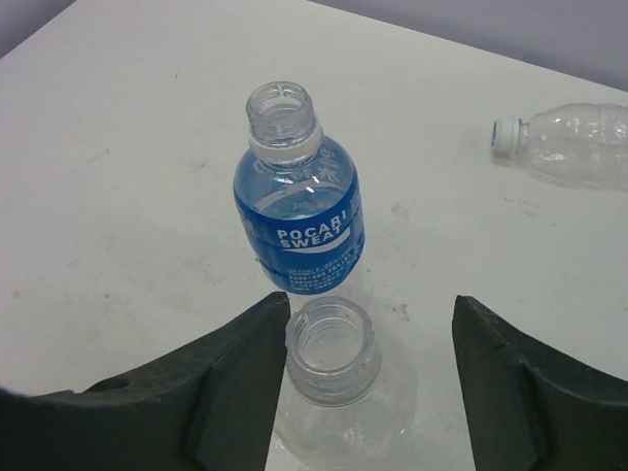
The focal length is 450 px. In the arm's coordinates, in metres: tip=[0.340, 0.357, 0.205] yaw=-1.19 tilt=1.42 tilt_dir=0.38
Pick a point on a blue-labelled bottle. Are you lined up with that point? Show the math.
Blue-labelled bottle: at (297, 177)
Going straight down, the gripper lands at: (368, 416)
Offset right in the image ≈ -0.033 m
Offset up in the image ≈ 0.067 m
Image right, in the arm's axes = (cos(yaw), sin(yaw)) = (cos(-1.19), sin(-1.19)) = (0.372, -0.928)
Image up, in the arm's axes = (-sin(yaw), cos(yaw)) = (0.928, 0.372)
Move = offset right × image right + offset up × image up = -0.033 × (0.372, -0.928) + 0.067 × (0.928, 0.372) = (0.050, 0.056) m
Target = tip + move = (0.340, 0.357) + (0.050, 0.056) = (0.390, 0.413) m
Length of the move = √(0.050² + 0.056²) = 0.075 m
Lined up (within 0.02 m)? 0.075 ≥ 0.02, so no
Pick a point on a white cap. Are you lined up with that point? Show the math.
White cap: at (506, 129)
Going straight down, the gripper lands at: (368, 416)
Offset right in the image ≈ 0.124 m
Offset up in the image ≈ 0.248 m
Image right, in the arm's axes = (cos(yaw), sin(yaw)) = (cos(-1.19), sin(-1.19)) = (0.372, -0.928)
Image up, in the arm's axes = (-sin(yaw), cos(yaw)) = (0.928, 0.372)
Move = offset right × image right + offset up × image up = 0.124 × (0.372, -0.928) + 0.248 × (0.928, 0.372) = (0.276, -0.023) m
Target = tip + move = (0.340, 0.357) + (0.276, -0.023) = (0.616, 0.334) m
Length of the move = √(0.276² + (-0.023)²) = 0.277 m
Lined up (within 0.02 m)? 0.277 ≥ 0.02, so no
